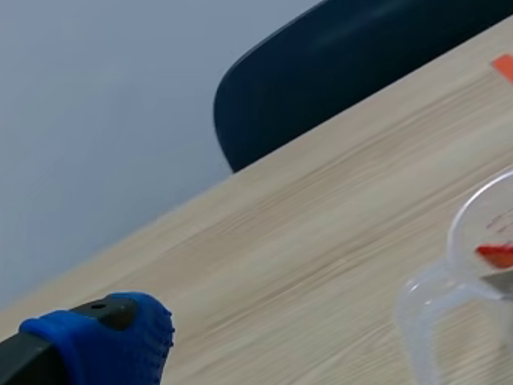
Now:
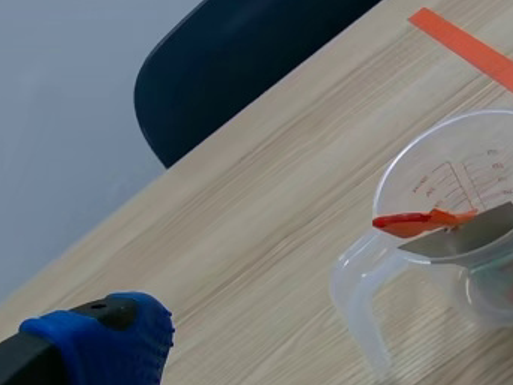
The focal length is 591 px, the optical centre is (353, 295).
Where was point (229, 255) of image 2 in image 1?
[287, 264]
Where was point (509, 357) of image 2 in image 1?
out of view
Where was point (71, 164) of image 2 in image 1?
[139, 155]
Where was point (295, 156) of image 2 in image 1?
[363, 178]
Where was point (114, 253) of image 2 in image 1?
[173, 246]
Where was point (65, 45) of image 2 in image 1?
[152, 44]
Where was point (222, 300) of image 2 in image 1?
[274, 306]
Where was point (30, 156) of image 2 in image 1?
[103, 143]
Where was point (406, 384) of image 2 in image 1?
out of view
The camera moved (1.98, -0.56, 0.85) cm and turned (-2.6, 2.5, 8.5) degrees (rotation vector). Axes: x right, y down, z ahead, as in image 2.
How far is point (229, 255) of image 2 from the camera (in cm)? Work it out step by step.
Same point in image 1: (287, 264)
Lens distortion: small
Without the rotation = (287, 264) rotated by (2.6, -2.5, -8.5) degrees = (255, 249)
Parallax in x = 255 - 229 = 26 px
Pixels from centre = 255 - 353 = -98 px
Depth = (focal length · move right - pixels from centre · move ahead) / parallax = (591 · 1.98 - (-98) · 0.85) / 26 = (1170.18 - (-83.3)) / 26 = 1253.48 / 26 = 48.2 cm
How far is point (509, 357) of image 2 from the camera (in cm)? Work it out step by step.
Same point in image 1: out of view, so can't triangulate
Depth ≈ 31.3 cm
